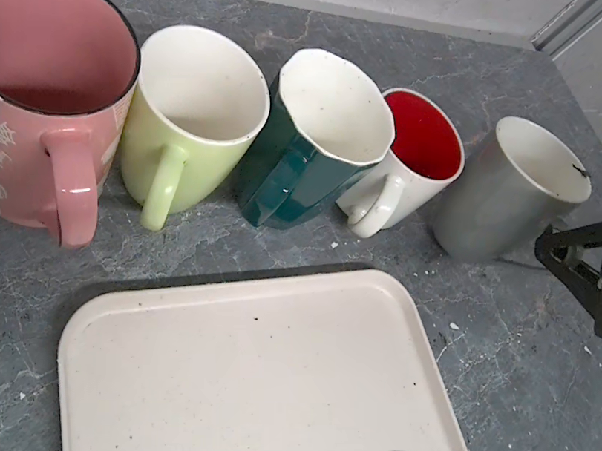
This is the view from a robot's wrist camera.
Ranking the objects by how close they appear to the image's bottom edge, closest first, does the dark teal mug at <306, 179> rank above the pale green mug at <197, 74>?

yes

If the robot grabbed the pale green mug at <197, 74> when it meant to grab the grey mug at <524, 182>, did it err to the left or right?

left

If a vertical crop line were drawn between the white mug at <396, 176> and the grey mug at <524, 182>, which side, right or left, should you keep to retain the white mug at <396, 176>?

left

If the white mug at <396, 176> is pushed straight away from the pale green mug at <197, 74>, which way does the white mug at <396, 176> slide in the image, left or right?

right

